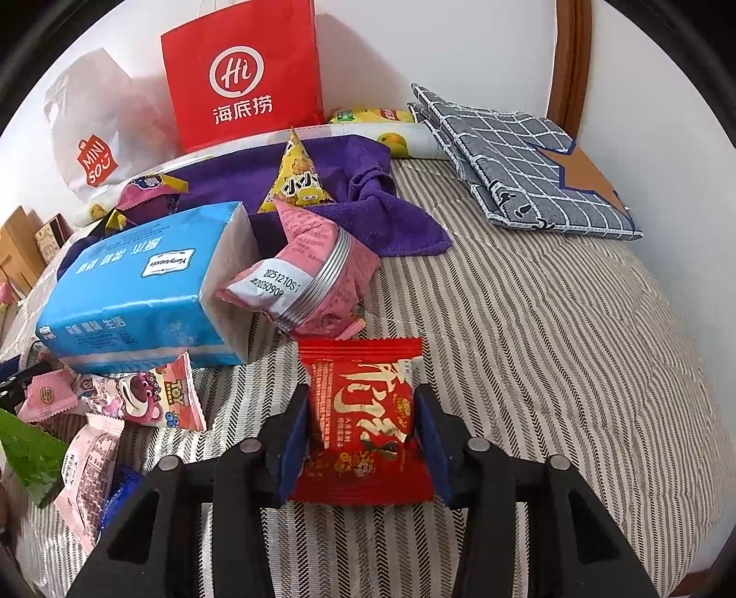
**Which is further off, the Toy Story pink packet @ 147,396 or the folded grey checked cloth @ 520,161?**
I'd go with the folded grey checked cloth.

**I'd like to know which is nearer the camera: the red snack packet @ 364,419 or the yellow triangular snack pack @ 299,177.**
The red snack packet is closer to the camera.

**Which is farther from the spot the photo was taken from, point 319,278 or point 255,190?**
That's point 255,190.

**What's the straight distance from the Toy Story pink packet @ 147,396 over to the red snack packet @ 364,419?**
Best guess: 10.6 centimeters.

**I need to know: is point 198,274 nearer the camera than point 481,94 is?**
yep

**Let me know the depth of the pink snack bag @ 308,276.**
I'd say 11.8 centimeters.

**What's the depth to point 140,401?**
It's 10.3 centimeters away.

**please estimate depth for point 150,238**
Roughly 11.9 centimeters.

